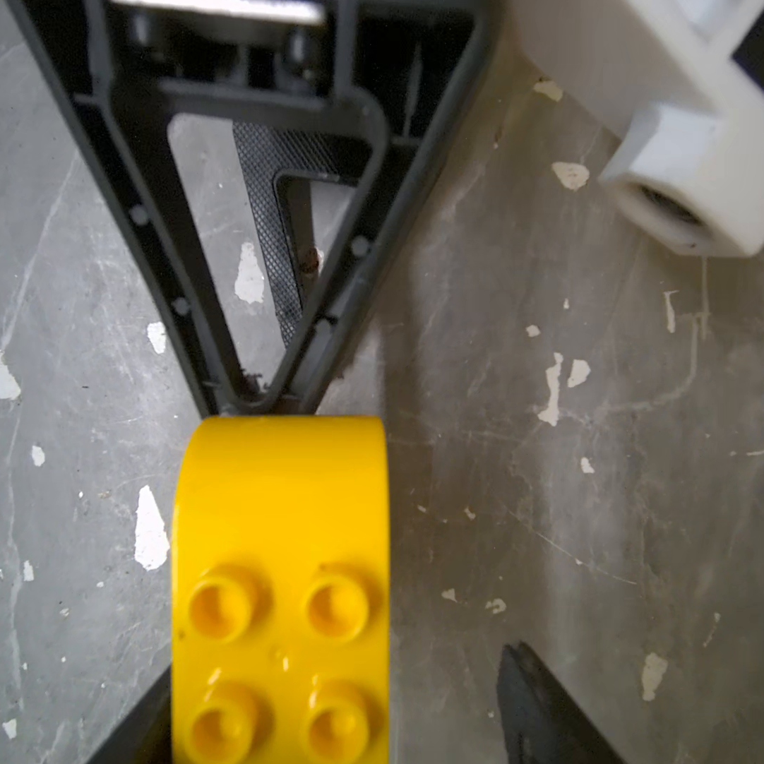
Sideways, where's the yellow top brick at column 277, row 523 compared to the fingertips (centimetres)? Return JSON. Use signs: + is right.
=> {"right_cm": -1.0}
